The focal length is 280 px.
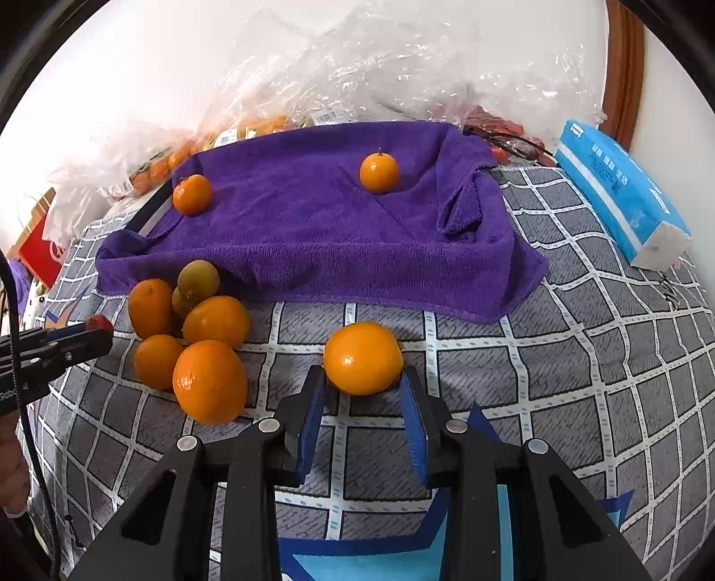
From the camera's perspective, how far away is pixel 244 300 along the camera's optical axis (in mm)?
159

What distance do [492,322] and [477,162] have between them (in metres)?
0.128

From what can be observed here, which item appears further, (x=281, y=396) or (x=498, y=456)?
(x=281, y=396)

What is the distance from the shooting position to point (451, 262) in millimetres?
121

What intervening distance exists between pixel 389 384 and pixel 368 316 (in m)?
0.045

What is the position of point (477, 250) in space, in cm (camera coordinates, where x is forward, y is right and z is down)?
(11.9, 5.3, -2.5)

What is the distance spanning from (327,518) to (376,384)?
63 millimetres

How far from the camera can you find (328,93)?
0.251 metres

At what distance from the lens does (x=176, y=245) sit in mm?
206

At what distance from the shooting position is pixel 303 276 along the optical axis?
141 millimetres

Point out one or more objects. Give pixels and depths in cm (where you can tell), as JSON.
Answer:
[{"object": "purple towel", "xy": [313, 242]}, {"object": "blue tissue pack", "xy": [626, 197]}, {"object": "lone orange", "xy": [363, 359], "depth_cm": 10.4}]

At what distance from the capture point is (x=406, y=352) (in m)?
0.131

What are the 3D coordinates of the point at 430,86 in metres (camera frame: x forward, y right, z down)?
(0.216, 0.070, -0.228)

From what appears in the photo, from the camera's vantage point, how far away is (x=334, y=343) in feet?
0.370

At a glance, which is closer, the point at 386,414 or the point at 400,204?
the point at 386,414

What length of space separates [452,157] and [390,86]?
12.1 cm

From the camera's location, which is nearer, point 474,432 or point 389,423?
point 474,432

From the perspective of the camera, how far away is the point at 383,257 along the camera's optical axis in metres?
0.126
